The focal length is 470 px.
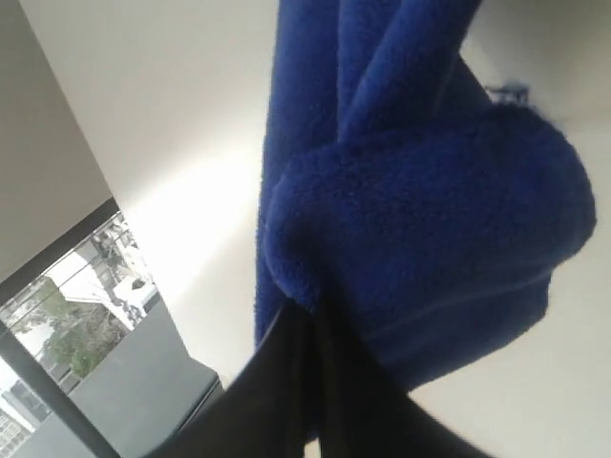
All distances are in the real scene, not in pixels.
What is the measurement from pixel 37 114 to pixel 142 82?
33.5 cm

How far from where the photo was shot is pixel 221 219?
560 millimetres

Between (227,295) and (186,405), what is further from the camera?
(186,405)

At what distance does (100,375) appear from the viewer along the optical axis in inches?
80.51

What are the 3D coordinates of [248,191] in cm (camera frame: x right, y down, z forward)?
(-5.8, -1.8, 49.5)

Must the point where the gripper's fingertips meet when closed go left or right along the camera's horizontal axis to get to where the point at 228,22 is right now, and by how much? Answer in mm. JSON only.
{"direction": "left", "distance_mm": 61}

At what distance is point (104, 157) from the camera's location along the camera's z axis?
0.628 m

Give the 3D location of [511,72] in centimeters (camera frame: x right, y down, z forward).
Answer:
(12.3, -8.0, 28.0)

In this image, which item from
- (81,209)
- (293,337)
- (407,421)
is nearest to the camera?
(407,421)

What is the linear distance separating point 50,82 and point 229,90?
1.438 ft

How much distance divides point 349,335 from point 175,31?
1.270ft

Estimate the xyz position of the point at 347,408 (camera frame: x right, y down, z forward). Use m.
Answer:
(0.007, 0.030, 0.071)

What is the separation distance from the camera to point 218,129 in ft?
1.515

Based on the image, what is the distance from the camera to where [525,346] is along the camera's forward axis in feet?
1.309

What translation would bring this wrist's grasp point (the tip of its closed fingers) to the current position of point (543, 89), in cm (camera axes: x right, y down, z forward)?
(13.8, -10.1, 15.6)

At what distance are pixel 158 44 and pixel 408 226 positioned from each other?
0.389 meters

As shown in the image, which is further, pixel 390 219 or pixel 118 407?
pixel 118 407

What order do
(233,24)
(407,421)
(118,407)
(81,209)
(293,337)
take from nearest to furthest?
(407,421) < (293,337) < (233,24) < (81,209) < (118,407)

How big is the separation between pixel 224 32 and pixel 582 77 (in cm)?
26.1

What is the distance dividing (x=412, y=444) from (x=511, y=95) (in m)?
0.272

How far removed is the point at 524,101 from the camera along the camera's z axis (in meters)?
0.285

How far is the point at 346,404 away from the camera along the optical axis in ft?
0.237

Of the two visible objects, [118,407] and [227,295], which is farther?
[118,407]

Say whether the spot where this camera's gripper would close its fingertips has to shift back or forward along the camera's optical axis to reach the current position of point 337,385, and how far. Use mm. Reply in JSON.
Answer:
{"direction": "back", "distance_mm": 42}

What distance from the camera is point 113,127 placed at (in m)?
0.569

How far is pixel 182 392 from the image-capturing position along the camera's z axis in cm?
206.6

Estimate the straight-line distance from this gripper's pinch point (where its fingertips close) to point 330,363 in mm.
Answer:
35
